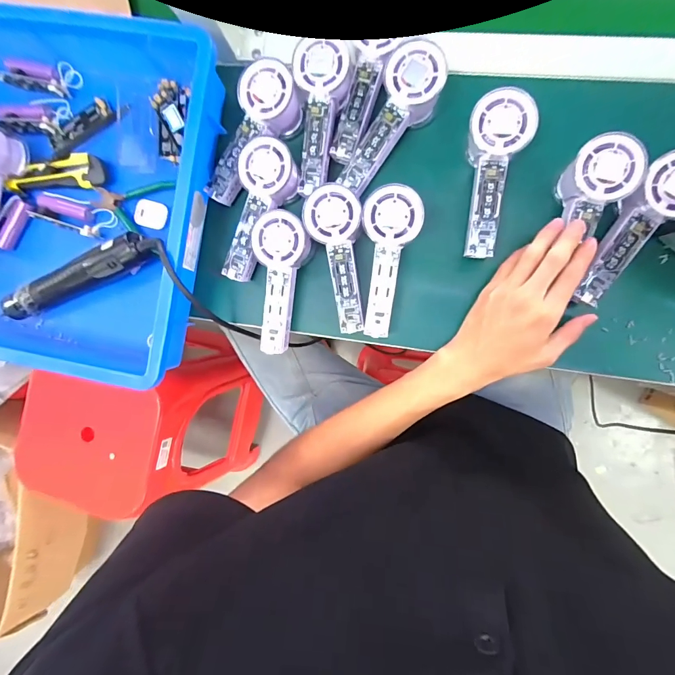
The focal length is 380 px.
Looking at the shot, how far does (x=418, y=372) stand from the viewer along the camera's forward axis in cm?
39.7

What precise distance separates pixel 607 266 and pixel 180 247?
41.9 cm

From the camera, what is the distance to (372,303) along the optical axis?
0.391 metres

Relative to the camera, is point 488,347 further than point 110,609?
Yes

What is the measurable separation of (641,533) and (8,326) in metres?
1.525

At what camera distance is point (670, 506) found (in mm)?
1047

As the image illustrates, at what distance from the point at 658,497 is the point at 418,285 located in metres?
1.138

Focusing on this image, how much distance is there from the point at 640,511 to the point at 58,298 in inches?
57.08

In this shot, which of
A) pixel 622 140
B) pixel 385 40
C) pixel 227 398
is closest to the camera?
pixel 622 140

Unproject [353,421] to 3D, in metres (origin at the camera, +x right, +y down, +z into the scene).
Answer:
(0.018, 0.092, 0.413)

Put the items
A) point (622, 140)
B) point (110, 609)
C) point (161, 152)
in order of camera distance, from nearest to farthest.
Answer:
point (110, 609)
point (622, 140)
point (161, 152)

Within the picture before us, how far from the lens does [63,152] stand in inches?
18.25

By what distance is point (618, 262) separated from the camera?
1.173ft

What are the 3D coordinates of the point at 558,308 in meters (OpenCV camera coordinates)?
(0.199, -0.026, 0.340)

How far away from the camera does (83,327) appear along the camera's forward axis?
0.484 meters

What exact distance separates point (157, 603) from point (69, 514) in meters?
1.239

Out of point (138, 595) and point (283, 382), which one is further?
point (283, 382)

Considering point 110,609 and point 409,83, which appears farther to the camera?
point 409,83

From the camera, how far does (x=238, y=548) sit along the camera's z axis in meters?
0.243

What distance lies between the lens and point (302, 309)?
0.446 m

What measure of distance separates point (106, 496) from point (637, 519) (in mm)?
1375

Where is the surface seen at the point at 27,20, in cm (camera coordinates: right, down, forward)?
(-34.2, -34.9, 41.6)

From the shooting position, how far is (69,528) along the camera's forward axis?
1146 millimetres
